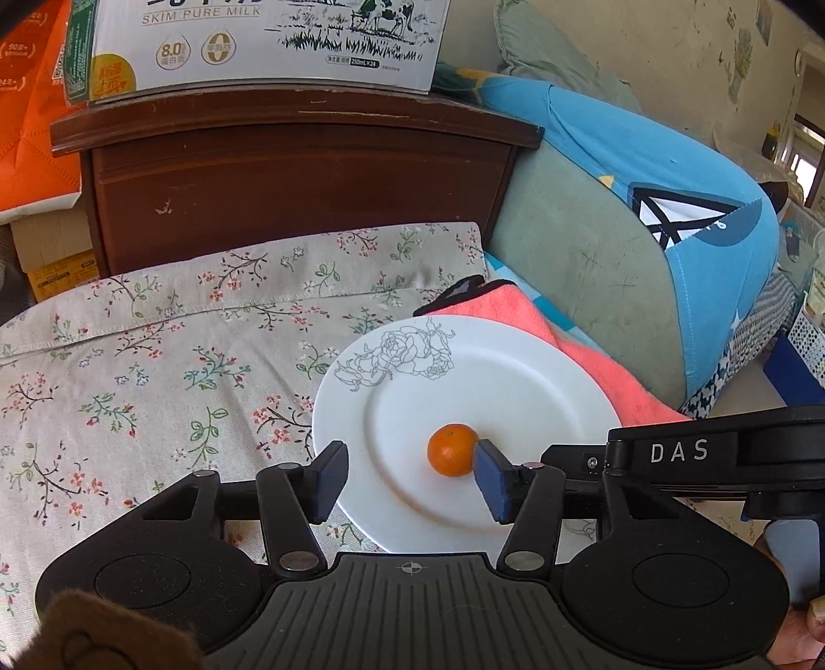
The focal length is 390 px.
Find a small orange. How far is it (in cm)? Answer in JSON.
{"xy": [451, 450], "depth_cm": 19.9}
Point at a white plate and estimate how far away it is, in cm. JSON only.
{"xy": [516, 371], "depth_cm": 28.2}
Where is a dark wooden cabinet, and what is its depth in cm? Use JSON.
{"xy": [289, 176], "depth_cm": 29.4}
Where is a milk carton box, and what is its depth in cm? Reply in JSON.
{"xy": [258, 42], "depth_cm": 22.9}
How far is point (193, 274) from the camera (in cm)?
27.0
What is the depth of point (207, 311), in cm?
28.5
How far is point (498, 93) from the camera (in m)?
0.416
